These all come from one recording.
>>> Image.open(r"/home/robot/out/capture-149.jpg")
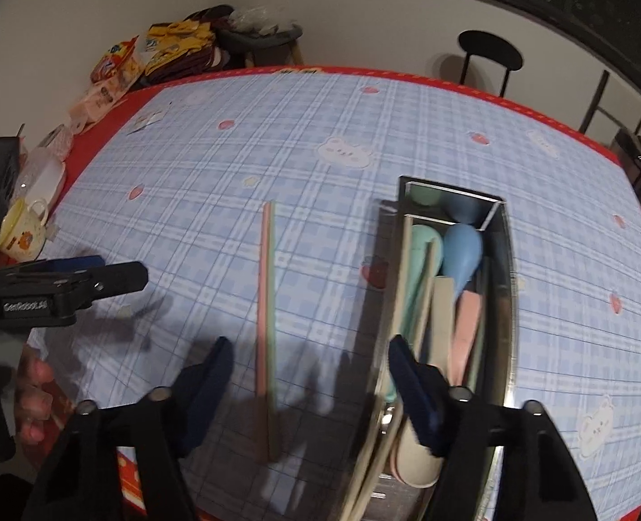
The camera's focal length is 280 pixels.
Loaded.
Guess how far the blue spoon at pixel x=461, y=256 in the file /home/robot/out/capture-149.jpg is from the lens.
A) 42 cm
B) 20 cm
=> B) 20 cm
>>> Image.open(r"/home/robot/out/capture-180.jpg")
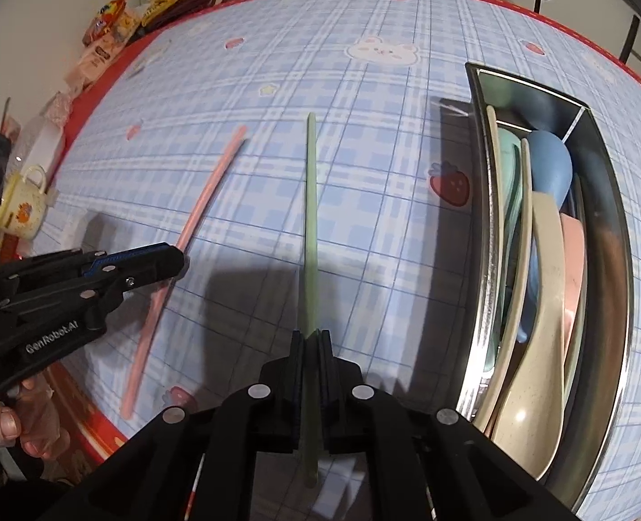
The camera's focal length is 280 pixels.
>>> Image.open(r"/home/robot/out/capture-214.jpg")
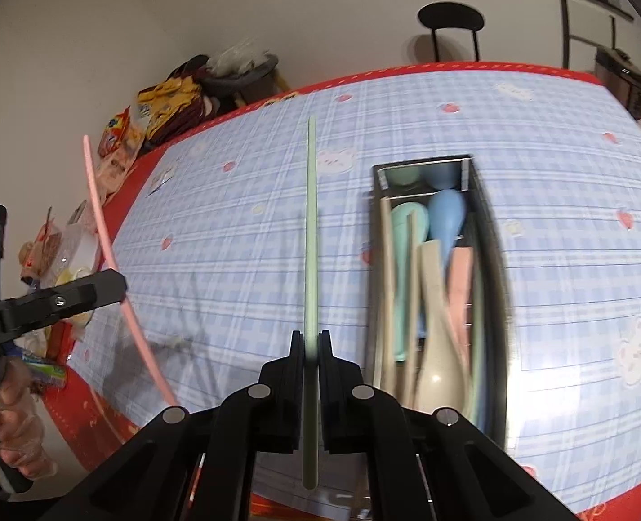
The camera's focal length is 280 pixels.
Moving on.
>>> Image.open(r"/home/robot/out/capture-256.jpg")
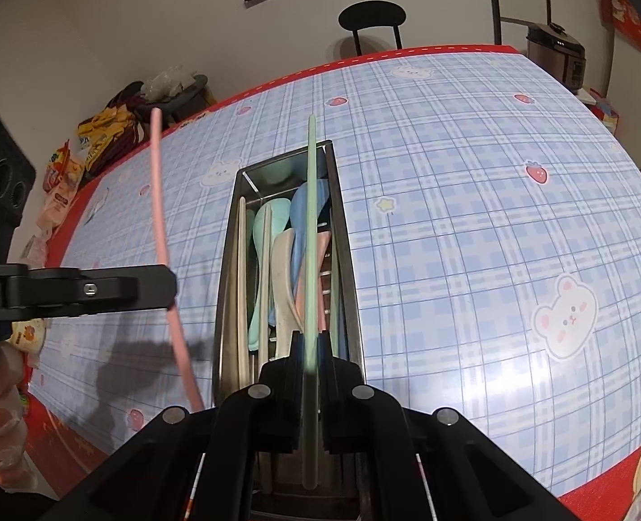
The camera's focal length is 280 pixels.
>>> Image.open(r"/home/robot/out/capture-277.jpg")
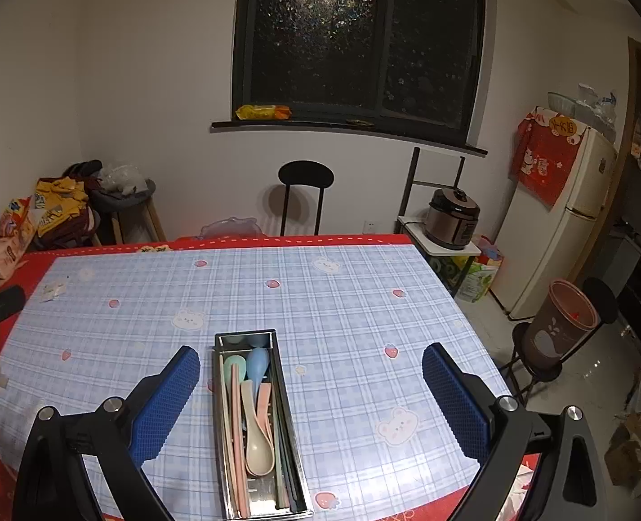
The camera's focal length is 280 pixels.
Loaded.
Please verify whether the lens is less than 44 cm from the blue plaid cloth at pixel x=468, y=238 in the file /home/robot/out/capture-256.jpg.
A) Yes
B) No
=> A) Yes
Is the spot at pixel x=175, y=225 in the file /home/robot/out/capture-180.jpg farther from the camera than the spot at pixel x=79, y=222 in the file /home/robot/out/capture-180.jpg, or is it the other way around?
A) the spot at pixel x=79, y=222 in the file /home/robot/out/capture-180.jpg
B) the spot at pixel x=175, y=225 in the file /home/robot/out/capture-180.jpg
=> A) the spot at pixel x=79, y=222 in the file /home/robot/out/capture-180.jpg
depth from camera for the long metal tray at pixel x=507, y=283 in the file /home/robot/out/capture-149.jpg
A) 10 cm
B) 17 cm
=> B) 17 cm
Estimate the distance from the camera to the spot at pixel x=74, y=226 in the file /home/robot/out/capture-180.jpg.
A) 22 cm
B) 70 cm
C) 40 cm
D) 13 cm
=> A) 22 cm
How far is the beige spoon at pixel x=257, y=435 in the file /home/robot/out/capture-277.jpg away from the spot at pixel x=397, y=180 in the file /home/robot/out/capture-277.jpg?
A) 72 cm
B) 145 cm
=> B) 145 cm
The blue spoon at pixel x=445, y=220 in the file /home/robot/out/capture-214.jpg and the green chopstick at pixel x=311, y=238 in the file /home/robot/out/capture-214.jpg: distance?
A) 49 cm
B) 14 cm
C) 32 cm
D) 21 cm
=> B) 14 cm
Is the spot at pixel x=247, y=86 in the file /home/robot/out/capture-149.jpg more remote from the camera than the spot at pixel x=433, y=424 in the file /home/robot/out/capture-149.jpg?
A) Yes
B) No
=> A) Yes
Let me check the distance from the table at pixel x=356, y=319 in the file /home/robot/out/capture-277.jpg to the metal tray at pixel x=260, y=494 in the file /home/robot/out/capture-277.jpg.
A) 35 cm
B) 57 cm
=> A) 35 cm
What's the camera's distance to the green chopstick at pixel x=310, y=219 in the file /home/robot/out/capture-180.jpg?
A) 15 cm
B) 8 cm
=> A) 15 cm
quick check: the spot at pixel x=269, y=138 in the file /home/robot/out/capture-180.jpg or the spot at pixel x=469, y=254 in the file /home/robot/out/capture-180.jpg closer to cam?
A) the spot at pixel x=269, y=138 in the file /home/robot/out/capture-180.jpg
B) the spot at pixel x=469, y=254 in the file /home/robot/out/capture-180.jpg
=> B) the spot at pixel x=469, y=254 in the file /home/robot/out/capture-180.jpg
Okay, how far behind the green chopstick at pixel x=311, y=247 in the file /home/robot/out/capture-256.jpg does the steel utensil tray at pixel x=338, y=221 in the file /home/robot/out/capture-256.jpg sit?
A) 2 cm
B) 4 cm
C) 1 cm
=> B) 4 cm
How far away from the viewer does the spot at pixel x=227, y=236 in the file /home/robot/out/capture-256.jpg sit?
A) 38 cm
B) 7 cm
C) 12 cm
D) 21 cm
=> D) 21 cm
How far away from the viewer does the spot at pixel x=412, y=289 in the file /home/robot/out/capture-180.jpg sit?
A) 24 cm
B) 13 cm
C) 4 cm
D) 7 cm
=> B) 13 cm
